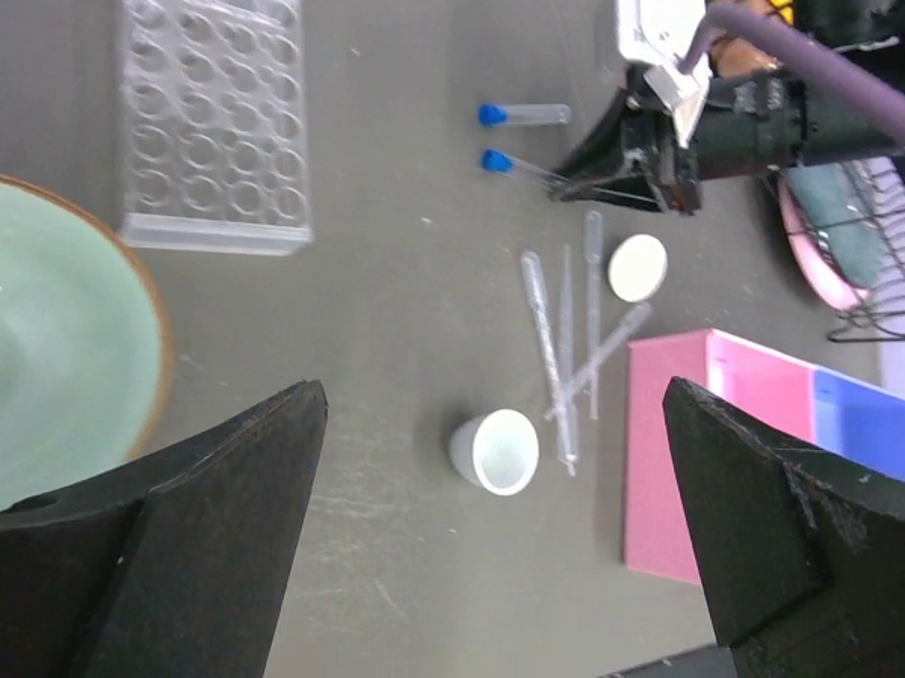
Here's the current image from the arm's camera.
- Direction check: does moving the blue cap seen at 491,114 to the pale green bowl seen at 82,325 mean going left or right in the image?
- left
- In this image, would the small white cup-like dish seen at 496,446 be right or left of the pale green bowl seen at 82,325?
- right
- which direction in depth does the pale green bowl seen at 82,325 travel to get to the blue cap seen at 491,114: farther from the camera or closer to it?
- farther
